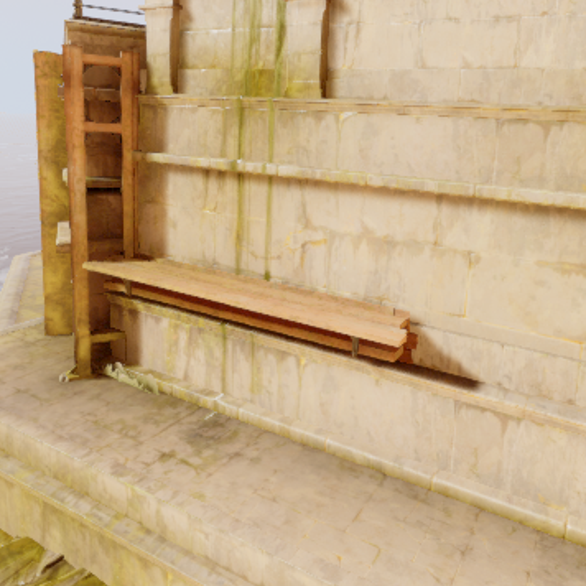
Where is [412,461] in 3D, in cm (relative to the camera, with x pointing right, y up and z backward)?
(138, -186, -617)

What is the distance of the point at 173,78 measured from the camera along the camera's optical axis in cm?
713

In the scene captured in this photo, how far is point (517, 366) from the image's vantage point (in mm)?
5395

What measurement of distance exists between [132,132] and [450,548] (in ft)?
21.2

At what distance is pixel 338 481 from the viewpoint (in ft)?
20.2

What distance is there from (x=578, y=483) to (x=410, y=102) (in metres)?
4.20

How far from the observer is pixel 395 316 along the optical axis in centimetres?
593

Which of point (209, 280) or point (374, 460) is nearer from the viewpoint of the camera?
point (374, 460)

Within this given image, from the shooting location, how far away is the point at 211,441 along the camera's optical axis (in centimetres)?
689

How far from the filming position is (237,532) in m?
5.48

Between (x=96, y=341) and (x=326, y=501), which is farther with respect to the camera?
(x=96, y=341)

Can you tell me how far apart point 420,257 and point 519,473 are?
243 cm

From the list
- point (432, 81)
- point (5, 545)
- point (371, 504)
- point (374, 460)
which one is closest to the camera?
point (432, 81)

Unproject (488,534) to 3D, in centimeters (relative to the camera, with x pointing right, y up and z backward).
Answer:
(195, -233, -539)

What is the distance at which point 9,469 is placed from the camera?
7139mm

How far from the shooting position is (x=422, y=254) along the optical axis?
5.74 meters

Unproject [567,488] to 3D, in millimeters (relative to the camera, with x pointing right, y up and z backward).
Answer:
(2745, -1908, -5286)

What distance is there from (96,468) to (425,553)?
3639mm

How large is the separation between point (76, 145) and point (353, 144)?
12.9 ft

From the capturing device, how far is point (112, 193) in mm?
7982

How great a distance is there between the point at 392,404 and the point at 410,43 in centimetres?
404

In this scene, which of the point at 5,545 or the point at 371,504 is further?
the point at 5,545

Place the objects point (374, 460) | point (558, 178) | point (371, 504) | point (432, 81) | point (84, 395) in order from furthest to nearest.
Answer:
1. point (84, 395)
2. point (374, 460)
3. point (371, 504)
4. point (432, 81)
5. point (558, 178)
